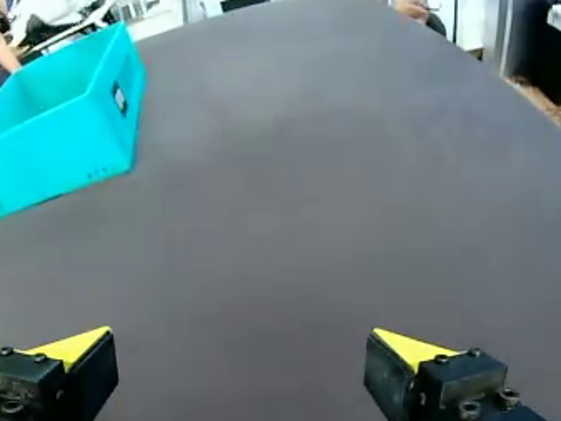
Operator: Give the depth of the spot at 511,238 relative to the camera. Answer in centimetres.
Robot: 31.5 cm
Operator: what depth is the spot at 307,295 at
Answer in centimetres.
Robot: 31.8 cm
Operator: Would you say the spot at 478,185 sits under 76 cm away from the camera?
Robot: Yes
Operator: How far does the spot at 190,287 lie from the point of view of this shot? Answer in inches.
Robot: 13.4 in
